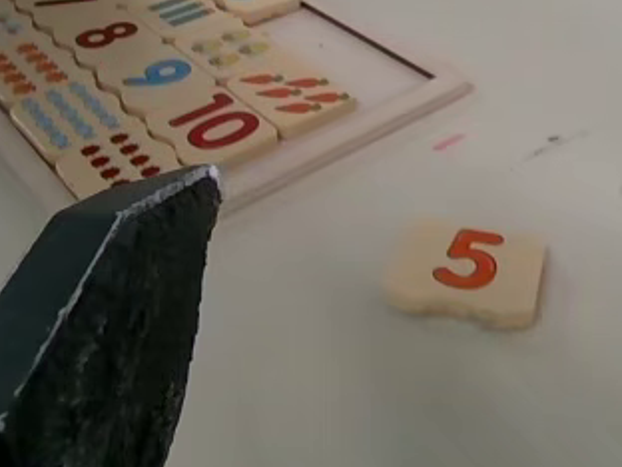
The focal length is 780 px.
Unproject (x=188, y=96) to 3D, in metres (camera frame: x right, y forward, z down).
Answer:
(-0.037, 0.243, -0.042)

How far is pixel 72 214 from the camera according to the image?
0.079 m

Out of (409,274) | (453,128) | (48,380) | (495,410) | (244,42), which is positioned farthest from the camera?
(244,42)

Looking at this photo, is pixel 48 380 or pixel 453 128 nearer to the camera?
pixel 48 380

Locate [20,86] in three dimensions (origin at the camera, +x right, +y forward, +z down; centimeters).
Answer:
(-9.1, 25.4, -4.7)

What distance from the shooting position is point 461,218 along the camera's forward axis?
20.1cm

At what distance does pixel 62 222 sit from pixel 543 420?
0.111 meters

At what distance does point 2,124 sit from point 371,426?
5.95 inches

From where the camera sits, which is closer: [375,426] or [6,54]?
[375,426]

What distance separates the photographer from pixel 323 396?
16.5 centimetres

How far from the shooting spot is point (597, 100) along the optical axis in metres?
0.235

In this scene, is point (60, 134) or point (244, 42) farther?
point (244, 42)

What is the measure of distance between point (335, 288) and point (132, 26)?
145mm

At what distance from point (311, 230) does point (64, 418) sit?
13.8cm

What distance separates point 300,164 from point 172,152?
1.39 inches

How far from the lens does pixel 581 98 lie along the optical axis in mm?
237

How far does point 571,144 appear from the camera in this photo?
220mm

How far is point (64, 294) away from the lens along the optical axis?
0.068 m

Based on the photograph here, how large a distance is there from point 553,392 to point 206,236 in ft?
0.302

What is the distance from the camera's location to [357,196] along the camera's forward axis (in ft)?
0.690

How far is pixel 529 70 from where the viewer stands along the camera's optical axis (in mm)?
251

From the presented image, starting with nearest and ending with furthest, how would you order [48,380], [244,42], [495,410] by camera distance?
1. [48,380]
2. [495,410]
3. [244,42]

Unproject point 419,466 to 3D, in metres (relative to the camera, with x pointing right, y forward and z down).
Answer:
(0.021, 0.151, 0.044)
